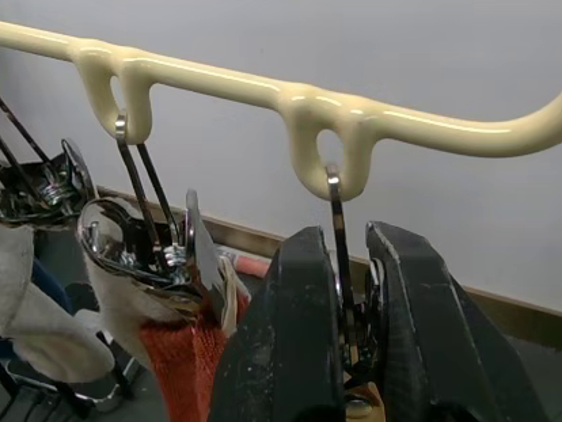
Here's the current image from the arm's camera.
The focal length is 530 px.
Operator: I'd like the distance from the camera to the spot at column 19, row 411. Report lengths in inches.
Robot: 38.4
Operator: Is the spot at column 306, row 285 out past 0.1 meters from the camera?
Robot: no
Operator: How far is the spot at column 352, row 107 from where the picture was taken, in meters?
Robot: 0.100
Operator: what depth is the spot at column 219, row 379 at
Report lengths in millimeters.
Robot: 68
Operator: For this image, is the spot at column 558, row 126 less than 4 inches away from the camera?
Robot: yes
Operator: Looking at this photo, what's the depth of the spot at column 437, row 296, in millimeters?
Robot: 74
